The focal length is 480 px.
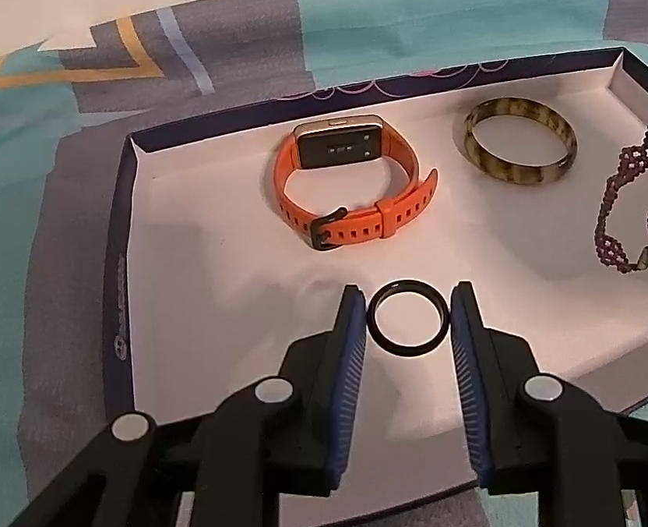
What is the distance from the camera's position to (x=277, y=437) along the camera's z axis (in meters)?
0.078

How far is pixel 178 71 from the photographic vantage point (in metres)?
0.297

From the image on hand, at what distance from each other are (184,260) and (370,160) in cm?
10.1

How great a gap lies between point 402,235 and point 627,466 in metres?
0.151

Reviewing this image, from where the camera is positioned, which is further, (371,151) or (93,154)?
(93,154)

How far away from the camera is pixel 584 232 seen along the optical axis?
0.640 ft

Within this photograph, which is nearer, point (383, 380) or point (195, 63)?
point (383, 380)

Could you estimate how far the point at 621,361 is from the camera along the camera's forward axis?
0.519 feet

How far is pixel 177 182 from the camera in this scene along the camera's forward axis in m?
0.234

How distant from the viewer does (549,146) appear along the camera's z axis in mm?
228

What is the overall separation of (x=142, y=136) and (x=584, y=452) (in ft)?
0.733

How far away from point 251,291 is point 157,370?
0.051 m

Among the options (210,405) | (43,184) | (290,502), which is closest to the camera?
(290,502)

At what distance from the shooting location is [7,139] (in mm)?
292

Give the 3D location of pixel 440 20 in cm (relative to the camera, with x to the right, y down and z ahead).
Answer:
(7.8, -16.8, 29.5)

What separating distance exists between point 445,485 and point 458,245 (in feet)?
0.332

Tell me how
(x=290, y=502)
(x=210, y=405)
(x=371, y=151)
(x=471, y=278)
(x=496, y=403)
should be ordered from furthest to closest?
1. (x=371, y=151)
2. (x=471, y=278)
3. (x=210, y=405)
4. (x=290, y=502)
5. (x=496, y=403)

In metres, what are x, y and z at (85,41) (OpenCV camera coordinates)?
(-0.167, -0.137, 0.269)

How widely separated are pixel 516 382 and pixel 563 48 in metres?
0.314

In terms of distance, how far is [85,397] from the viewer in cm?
17.2

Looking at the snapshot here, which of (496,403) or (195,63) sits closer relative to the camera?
(496,403)

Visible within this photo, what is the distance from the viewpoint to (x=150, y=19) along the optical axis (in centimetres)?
26.9

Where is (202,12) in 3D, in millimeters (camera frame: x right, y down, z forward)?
(-84, -156, 273)
